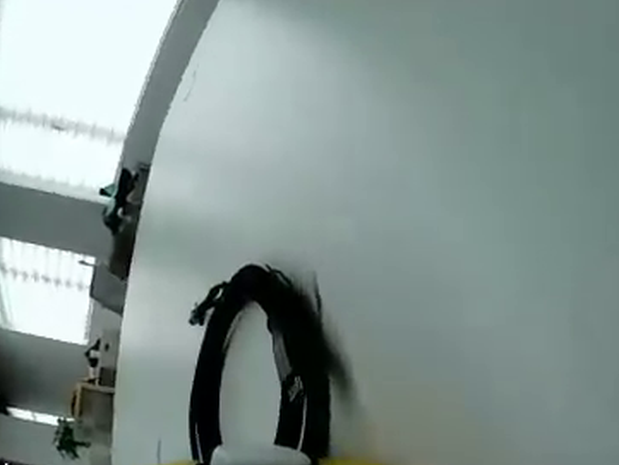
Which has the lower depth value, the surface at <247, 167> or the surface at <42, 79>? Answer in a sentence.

The nearer to the camera, of the surface at <247, 167> and the surface at <42, 79>, is the surface at <247, 167>.

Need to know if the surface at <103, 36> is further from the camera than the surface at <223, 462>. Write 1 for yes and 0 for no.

1

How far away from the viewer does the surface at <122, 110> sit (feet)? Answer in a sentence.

From where the picture was taken, the surface at <122, 110> is about 7.3 feet away.

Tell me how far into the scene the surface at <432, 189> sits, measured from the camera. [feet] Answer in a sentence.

In this image, the depth of the surface at <432, 189> is roughly 0.4 feet.

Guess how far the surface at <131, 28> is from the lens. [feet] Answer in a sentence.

The surface at <131, 28> sits 6.0 feet from the camera.

